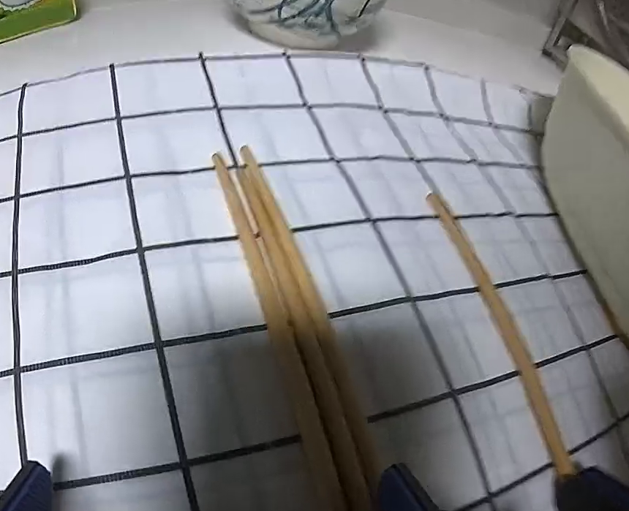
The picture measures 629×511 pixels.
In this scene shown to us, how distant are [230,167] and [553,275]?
168 mm

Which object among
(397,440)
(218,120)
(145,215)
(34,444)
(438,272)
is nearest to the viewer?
(34,444)

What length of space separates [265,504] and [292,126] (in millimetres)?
171

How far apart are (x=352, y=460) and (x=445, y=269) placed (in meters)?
0.09

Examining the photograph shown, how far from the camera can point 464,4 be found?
42.2 cm

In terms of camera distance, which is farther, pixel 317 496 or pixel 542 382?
pixel 542 382

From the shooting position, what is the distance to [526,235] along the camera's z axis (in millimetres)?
222

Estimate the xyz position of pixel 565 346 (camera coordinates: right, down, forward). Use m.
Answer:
(0.120, 0.035, 0.184)

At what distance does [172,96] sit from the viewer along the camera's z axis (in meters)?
0.20

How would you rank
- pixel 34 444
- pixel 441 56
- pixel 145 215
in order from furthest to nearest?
pixel 441 56 → pixel 145 215 → pixel 34 444

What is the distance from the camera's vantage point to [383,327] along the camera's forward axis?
15.9 centimetres

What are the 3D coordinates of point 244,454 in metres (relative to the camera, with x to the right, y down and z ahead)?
(-0.019, 0.057, 0.119)

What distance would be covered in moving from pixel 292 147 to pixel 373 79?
8.6 centimetres

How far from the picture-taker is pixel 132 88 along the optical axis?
20.1 cm

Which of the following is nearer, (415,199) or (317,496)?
(317,496)

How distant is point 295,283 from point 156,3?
0.954 feet

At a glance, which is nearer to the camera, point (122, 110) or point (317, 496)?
point (317, 496)

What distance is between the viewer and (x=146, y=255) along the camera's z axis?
0.501 feet

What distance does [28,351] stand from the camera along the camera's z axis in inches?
4.67

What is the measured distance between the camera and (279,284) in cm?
15.8

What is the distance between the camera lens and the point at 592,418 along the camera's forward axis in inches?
6.48

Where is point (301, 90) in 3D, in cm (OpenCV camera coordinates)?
(-0.3, -9.0, 23.3)

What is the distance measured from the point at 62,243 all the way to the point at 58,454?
0.260 ft
